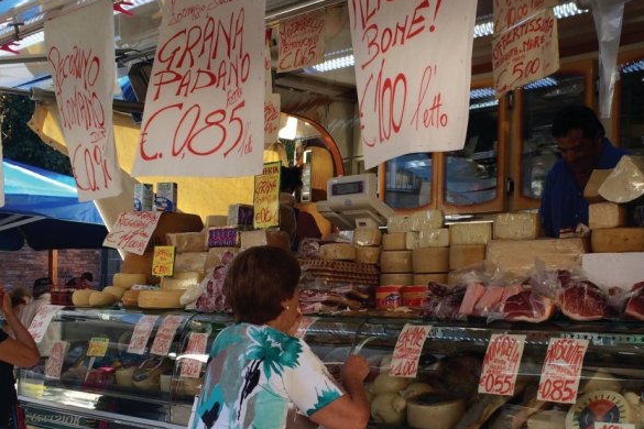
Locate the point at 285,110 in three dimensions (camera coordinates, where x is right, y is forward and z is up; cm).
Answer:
(-26, 613, 74)

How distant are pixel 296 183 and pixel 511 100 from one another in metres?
1.45

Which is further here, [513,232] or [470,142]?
[470,142]

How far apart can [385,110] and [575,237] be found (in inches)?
35.8

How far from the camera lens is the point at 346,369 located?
7.67 ft

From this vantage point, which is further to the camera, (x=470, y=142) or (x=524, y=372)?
(x=470, y=142)

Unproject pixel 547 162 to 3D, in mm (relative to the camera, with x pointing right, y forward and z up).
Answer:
(1380, 5175, 320)

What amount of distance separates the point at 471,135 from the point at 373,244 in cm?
228

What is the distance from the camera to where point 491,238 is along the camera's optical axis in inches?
126

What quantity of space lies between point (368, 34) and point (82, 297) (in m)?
2.51

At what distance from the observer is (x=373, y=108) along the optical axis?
246cm

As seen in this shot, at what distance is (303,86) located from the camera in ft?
19.9

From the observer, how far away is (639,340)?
216 cm

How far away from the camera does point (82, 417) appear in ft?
13.1

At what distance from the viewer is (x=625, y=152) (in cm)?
438

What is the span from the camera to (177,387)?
3548 mm

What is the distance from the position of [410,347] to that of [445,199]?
3113 mm

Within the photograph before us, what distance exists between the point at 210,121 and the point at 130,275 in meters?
1.57

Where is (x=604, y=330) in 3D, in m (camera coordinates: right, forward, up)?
(0.76, 2.26, -0.31)

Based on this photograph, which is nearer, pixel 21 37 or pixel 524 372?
pixel 524 372

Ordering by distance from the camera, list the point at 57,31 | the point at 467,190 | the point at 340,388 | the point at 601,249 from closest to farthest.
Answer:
1. the point at 340,388
2. the point at 601,249
3. the point at 57,31
4. the point at 467,190

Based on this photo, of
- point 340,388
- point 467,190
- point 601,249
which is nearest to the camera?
point 340,388

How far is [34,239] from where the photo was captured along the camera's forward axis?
350 inches
